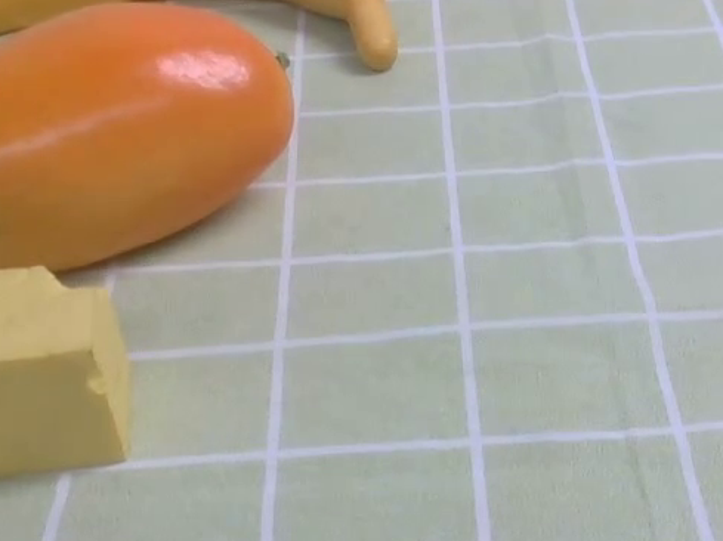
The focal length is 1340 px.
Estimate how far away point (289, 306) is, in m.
0.359
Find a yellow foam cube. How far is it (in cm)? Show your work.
Pixel: (31, 373)
Edges: (16, 269), (42, 471)
Size in the image = √((42 − 16)² + (471 − 269)²) = 204 px
Real size ≈ 4.8 cm
Depth = focal length × real size / size in the image = 1340 × 4.8 / 204 = 31.5 cm
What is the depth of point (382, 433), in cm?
32.1
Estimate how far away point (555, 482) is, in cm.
30.7
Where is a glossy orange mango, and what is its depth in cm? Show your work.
Pixel: (96, 133)
Edges: (20, 33), (112, 256)
Size in the image = √((112 − 20)² + (256 − 33)²) = 241 px
Real size ≈ 6.4 cm
Depth = focal length × real size / size in the image = 1340 × 6.4 / 241 = 35.6 cm
